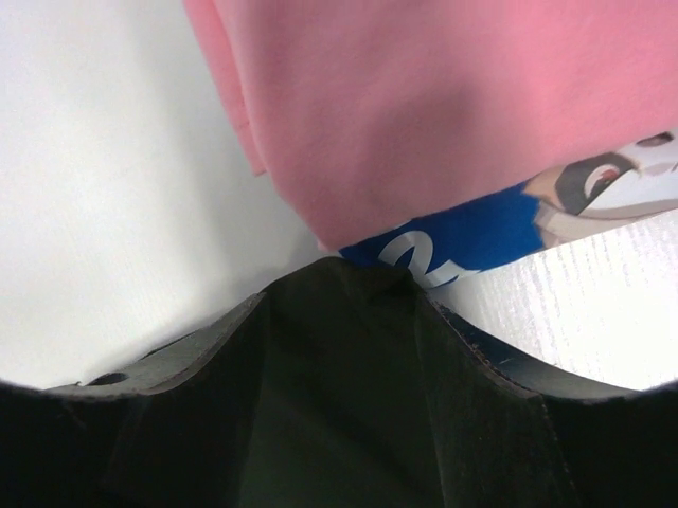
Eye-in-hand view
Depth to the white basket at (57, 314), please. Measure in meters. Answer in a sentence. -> I don't see the white basket anywhere in the frame.
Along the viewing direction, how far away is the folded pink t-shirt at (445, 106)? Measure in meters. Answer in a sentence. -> Its depth is about 0.108 meters.
